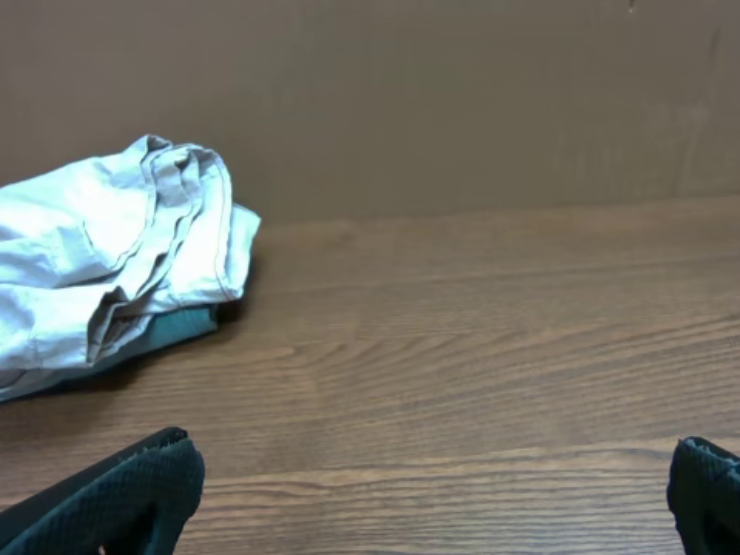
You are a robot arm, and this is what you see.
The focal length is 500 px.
sideways offset the blue fabric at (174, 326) vs gripper
Roughly is fine.
20 cm to the left
